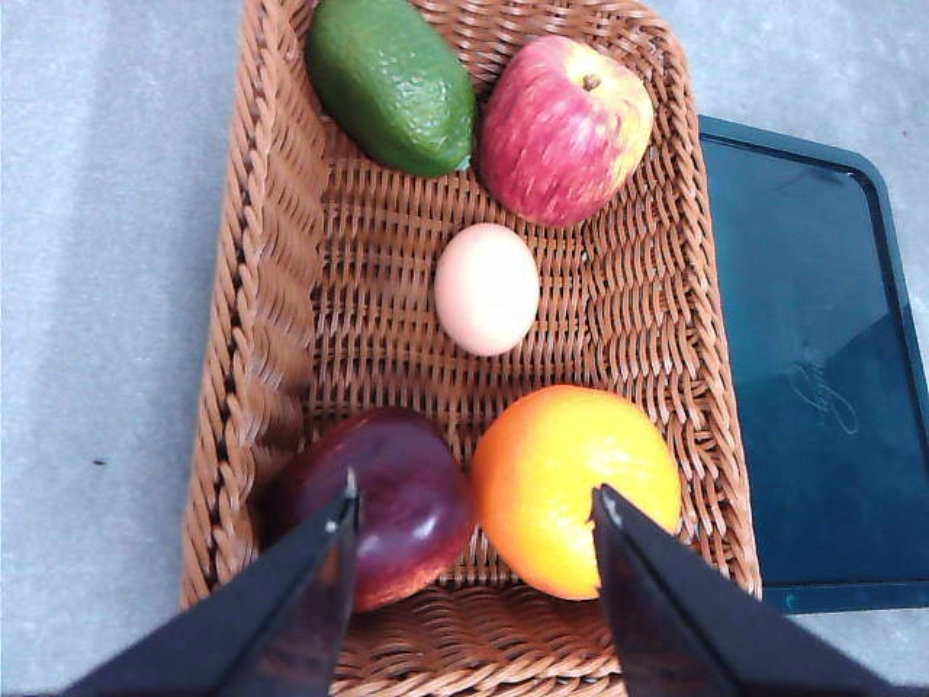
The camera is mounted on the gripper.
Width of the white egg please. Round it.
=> 4cm.
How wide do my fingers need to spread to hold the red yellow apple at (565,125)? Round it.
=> 7cm.
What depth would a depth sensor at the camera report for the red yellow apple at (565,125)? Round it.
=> 26cm.
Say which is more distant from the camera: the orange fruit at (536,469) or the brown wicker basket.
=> The brown wicker basket.
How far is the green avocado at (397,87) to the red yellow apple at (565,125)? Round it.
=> 7cm.
